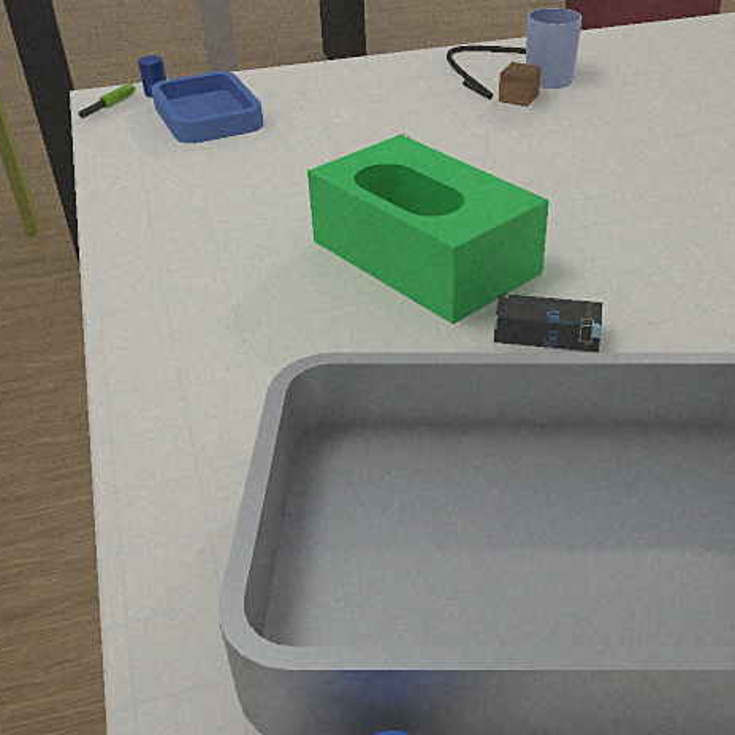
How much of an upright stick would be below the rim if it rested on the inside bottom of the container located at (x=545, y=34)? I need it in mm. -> about 52 mm
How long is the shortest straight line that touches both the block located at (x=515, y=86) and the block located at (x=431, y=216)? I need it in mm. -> about 206 mm
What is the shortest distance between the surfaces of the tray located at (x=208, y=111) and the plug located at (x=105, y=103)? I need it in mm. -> about 30 mm
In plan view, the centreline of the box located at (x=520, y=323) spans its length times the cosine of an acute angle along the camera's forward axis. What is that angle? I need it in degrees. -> about 75°
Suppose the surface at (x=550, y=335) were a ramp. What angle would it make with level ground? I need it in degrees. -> about 90°
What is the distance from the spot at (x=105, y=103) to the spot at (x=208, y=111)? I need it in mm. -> about 94 mm
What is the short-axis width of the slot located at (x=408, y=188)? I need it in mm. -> about 41 mm
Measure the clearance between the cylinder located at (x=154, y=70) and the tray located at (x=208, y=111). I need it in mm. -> about 9 mm
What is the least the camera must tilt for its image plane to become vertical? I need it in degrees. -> about 38°
